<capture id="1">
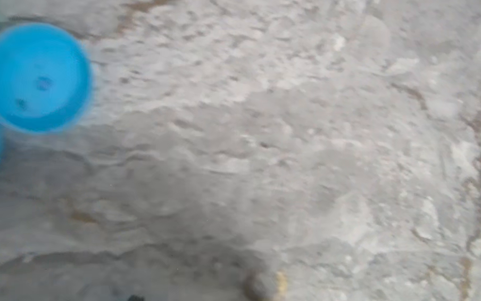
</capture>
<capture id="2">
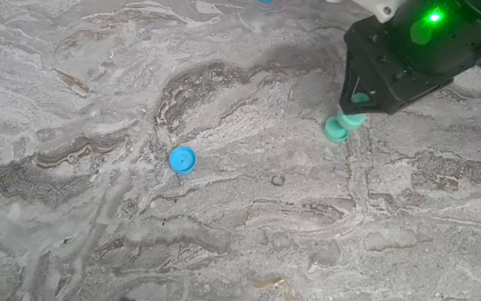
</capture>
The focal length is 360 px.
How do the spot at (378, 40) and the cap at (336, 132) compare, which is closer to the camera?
In the comparison between the spot at (378, 40) and the cap at (336, 132), the closer to the camera is the spot at (378, 40).

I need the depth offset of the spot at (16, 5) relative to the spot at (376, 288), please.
Subtracting the depth of the spot at (376, 288) from that of the spot at (16, 5) gives 0.100 m.

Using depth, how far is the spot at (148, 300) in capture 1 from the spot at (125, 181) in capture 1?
A straight line from the spot at (148, 300) in capture 1 to the spot at (125, 181) in capture 1 would be 0.032 m long.

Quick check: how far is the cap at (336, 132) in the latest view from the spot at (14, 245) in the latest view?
As the crow flies, the cap at (336, 132) in the latest view to the spot at (14, 245) in the latest view is 0.323 m.

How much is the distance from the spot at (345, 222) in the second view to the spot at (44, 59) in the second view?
The Euclidean distance from the spot at (345, 222) in the second view to the spot at (44, 59) in the second view measures 0.363 m.

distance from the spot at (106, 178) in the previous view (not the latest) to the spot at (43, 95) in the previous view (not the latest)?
Measured in 3D, the distance from the spot at (106, 178) in the previous view (not the latest) to the spot at (43, 95) in the previous view (not the latest) is 0.026 m.

